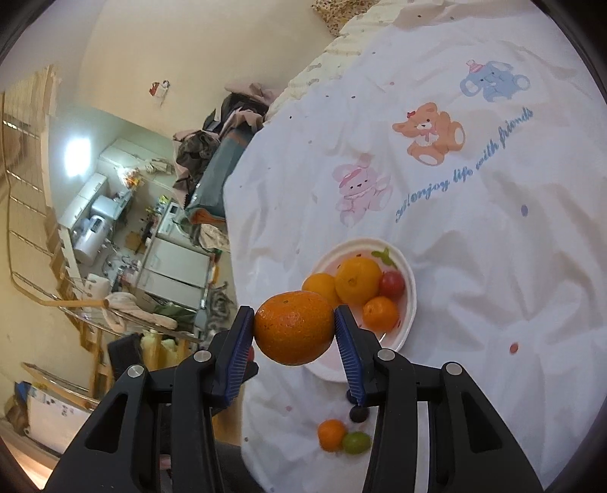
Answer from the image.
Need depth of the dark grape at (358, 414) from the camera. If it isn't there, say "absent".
around 216 mm
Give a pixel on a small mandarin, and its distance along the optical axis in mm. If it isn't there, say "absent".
(331, 434), 212 mm
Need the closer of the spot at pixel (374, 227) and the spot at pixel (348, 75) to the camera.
the spot at pixel (374, 227)
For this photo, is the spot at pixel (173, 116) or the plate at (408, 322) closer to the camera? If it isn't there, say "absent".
the plate at (408, 322)
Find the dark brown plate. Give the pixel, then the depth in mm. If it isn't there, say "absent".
absent
